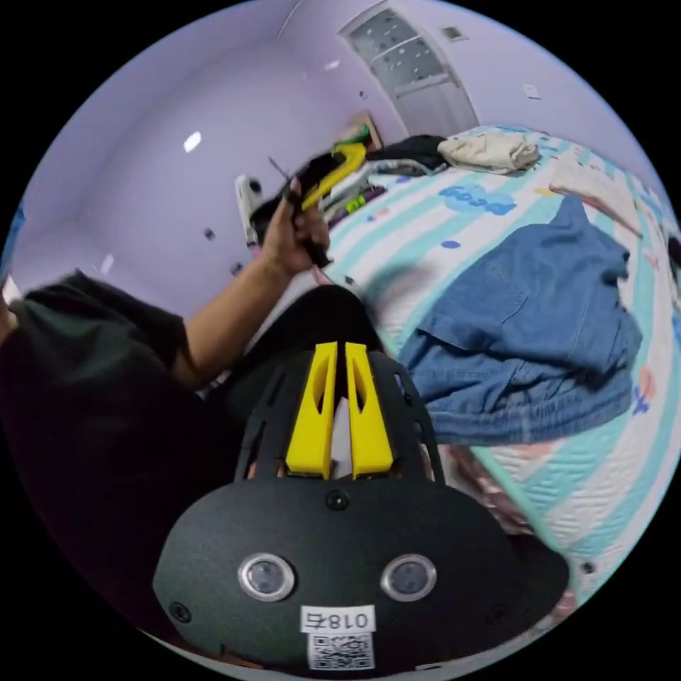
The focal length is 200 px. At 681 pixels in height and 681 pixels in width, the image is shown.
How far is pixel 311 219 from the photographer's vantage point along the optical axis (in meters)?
0.23

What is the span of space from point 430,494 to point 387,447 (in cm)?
2.3

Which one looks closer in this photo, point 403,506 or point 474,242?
point 403,506

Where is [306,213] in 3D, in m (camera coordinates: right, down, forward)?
(-0.047, -0.170, 0.219)

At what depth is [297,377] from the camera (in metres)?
0.09

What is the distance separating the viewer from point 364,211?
1.934 ft

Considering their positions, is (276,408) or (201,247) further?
(201,247)

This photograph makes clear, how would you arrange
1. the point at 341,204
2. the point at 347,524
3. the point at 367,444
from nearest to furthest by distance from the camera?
1. the point at 347,524
2. the point at 367,444
3. the point at 341,204

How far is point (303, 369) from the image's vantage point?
97 mm

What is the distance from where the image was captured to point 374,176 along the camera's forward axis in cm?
75.7

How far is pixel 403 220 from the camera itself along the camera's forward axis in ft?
1.47

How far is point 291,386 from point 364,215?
26.14 inches

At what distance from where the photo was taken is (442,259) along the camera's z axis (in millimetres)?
322

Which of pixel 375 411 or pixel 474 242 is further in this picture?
pixel 474 242

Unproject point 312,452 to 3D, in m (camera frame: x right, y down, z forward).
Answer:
(-0.010, 0.036, 0.062)

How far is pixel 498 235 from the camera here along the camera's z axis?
0.910ft

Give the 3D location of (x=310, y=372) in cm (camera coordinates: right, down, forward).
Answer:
(-1.6, 1.2, 9.6)

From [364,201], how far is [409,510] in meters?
0.80

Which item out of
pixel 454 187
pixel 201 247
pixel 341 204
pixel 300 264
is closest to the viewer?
pixel 300 264

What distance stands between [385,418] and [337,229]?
683 mm

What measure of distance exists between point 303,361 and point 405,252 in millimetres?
375

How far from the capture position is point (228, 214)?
5.819 feet
